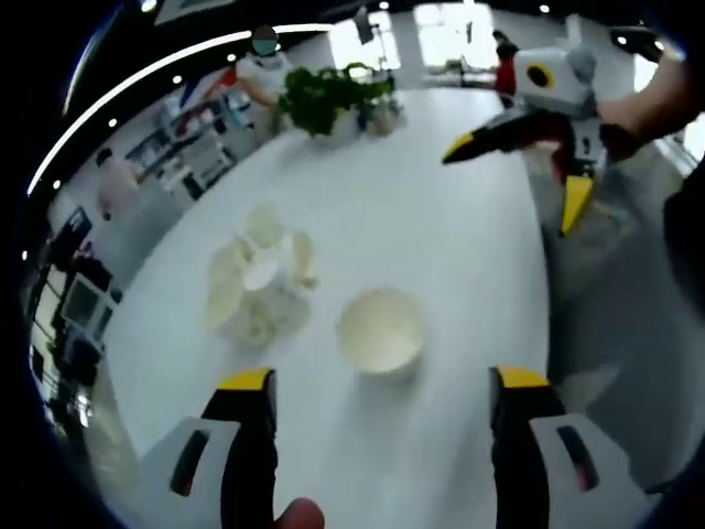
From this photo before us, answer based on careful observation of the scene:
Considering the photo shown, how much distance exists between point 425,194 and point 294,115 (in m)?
0.549

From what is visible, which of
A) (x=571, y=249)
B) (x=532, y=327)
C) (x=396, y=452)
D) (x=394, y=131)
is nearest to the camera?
(x=396, y=452)

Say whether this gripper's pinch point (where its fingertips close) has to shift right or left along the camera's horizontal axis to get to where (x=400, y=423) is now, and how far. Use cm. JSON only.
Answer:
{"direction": "right", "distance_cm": 2.4}

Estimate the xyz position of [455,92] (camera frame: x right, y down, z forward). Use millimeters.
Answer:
(545, -1257, 1230)

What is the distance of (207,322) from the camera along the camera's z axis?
0.721 ft

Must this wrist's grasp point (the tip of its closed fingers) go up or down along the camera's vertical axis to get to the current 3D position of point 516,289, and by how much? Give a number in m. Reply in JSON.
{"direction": "up", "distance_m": 0.027}

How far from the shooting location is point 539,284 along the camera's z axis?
254 mm

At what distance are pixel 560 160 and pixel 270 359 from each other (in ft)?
1.386

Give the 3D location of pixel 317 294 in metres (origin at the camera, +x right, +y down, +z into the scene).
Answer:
(-0.083, 0.033, 0.317)

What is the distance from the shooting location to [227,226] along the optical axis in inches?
20.78

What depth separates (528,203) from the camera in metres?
0.355

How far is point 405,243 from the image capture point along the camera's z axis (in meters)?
0.347

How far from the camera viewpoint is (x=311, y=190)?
0.526m

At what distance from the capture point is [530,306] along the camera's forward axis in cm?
23.9

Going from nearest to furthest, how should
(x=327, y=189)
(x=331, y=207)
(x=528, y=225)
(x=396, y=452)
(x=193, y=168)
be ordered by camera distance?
1. (x=396, y=452)
2. (x=528, y=225)
3. (x=331, y=207)
4. (x=327, y=189)
5. (x=193, y=168)

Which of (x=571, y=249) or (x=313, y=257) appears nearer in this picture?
(x=571, y=249)

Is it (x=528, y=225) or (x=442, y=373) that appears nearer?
(x=442, y=373)

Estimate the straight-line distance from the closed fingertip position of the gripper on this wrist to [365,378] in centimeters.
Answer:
12.5

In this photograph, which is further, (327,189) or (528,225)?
(327,189)

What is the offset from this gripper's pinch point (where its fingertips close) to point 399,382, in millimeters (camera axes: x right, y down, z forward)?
(25, 64, 97)

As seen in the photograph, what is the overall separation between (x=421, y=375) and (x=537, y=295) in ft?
0.571

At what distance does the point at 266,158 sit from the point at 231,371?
0.939 m

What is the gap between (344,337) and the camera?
176 mm

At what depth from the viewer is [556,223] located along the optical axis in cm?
29.2

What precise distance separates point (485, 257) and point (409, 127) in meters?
0.650

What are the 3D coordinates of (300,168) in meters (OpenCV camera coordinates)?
(-0.242, -0.320, 0.654)

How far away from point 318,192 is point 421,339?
44.8cm
